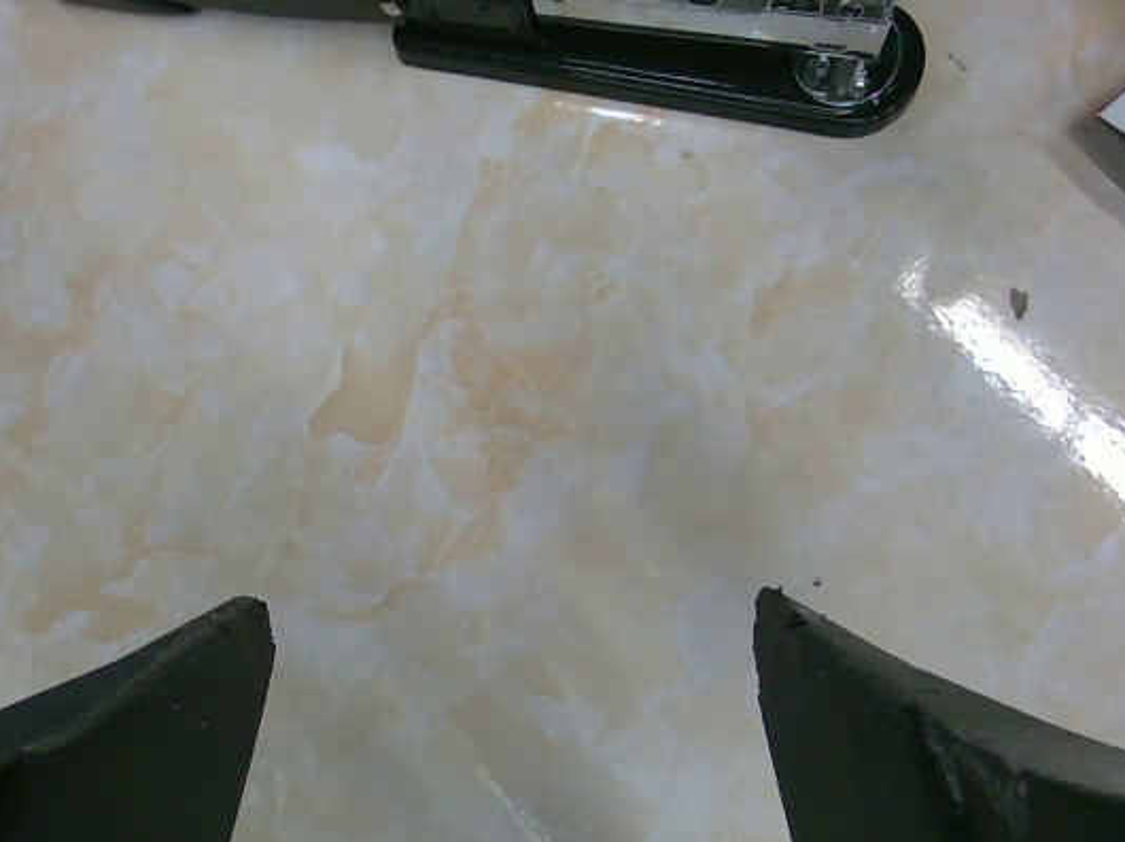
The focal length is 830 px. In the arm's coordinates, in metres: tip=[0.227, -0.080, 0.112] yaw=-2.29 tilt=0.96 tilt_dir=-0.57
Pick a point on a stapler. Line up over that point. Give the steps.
Stapler: pixel (833, 68)
Spot straight below the gripper: (580, 598)
Offset right in the picture: about 0.073 m
Offset up in the picture: about 0.145 m
Picture right, in the arm's axes = (cos(yaw), sin(yaw)) = (cos(-2.29), sin(-2.29)) = (-0.659, -0.752)
Picture up, in the arm's axes = (-sin(yaw), cos(yaw)) = (0.752, -0.659)
Move = offset right * picture right + offset up * picture up = 0.073 * (-0.659, -0.752) + 0.145 * (0.752, -0.659) = (0.061, -0.150) m
Goal = tip + move = (0.227, -0.080) + (0.061, -0.150) = (0.288, -0.230) m
Distance to move = sqrt(0.061^2 + (-0.150)^2) = 0.162 m
Lined up before the move (within 0.02 m)? 0.162 >= 0.02, so no
